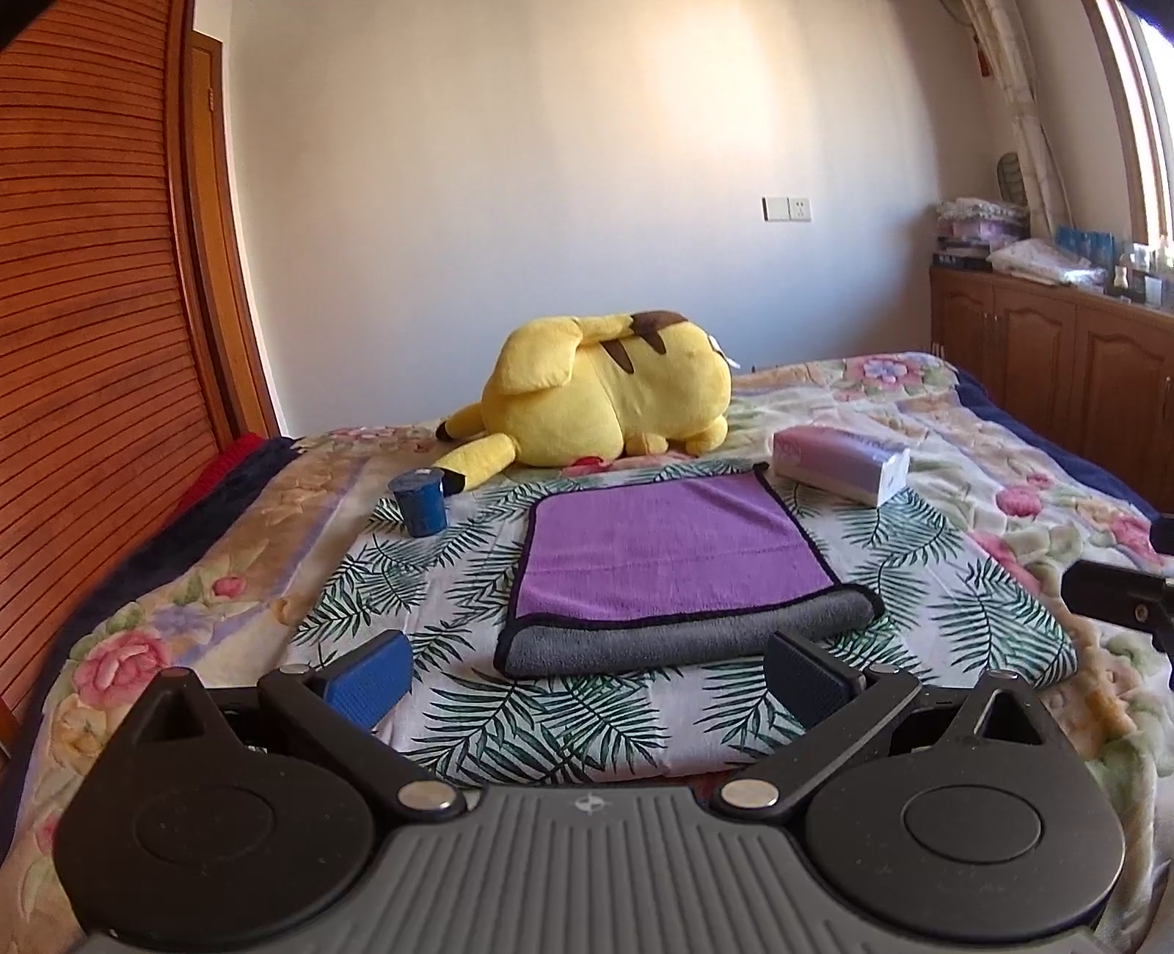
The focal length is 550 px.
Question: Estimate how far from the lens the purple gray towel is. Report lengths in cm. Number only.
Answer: 48.2

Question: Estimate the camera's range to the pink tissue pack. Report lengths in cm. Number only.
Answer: 53.9

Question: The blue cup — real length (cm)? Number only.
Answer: 7.8

